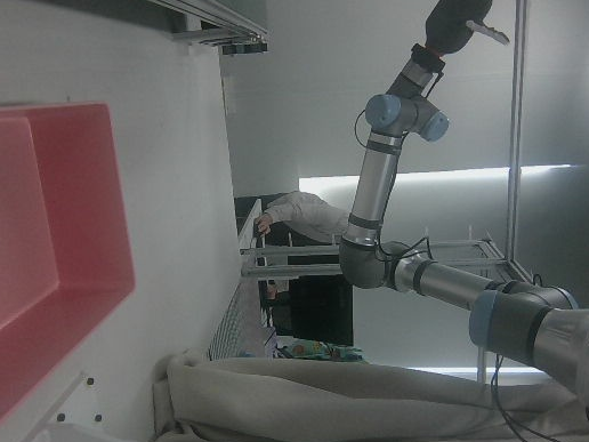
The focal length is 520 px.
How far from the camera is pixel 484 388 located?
1042mm

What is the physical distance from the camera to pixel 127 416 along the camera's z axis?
0.869m

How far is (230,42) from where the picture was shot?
1.310 m

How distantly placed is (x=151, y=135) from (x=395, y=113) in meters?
0.535

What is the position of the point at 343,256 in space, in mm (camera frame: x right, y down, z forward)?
(121, 89, 1313)

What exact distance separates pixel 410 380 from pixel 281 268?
0.845 meters

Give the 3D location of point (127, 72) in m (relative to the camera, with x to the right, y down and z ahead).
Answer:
(-0.298, -0.265, 0.944)

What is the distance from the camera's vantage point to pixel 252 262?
205.8 cm

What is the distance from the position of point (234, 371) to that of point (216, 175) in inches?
26.67

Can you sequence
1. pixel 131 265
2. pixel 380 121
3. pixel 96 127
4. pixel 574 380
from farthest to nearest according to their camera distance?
pixel 380 121, pixel 574 380, pixel 131 265, pixel 96 127

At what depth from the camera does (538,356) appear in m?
0.916

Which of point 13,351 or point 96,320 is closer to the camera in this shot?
point 13,351

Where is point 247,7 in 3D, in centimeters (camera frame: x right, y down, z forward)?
(-9.5, -42.7, 105.8)

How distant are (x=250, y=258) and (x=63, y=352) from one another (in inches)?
60.73

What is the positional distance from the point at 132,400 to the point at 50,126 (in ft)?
1.630

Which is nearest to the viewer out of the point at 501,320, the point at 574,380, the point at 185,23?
the point at 574,380

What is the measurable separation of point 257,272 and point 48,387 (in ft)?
3.927

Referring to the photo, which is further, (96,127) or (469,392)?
(469,392)

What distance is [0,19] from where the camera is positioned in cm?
59.5

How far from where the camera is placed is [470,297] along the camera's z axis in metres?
1.179

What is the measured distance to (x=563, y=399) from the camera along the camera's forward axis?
0.985 metres

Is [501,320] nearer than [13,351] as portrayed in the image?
No

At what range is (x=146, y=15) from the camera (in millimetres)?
1053
